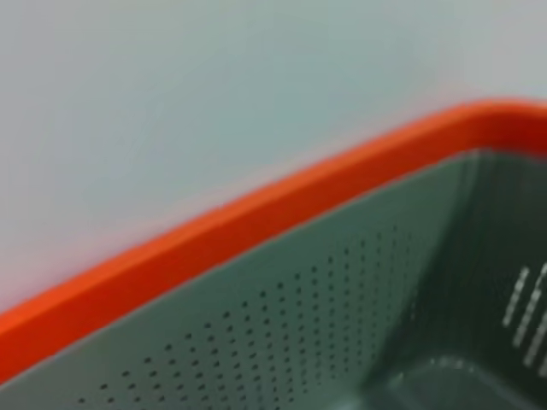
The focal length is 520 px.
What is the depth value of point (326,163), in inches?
Roughly 9.3 in.

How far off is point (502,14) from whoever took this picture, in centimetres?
Roughly 25.3 cm.

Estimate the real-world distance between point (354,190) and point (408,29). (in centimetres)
Roughly 7.4 cm.

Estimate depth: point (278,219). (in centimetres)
Roughly 23.1 cm.

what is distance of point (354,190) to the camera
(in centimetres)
Roughly 24.6 cm.

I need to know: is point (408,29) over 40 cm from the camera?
No.

